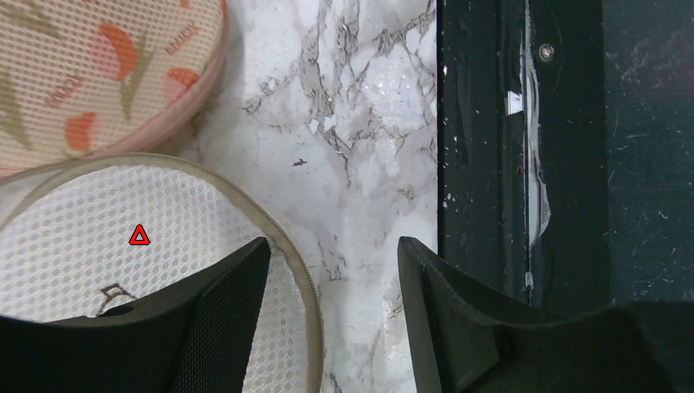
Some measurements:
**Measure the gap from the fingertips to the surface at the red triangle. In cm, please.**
9.2 cm

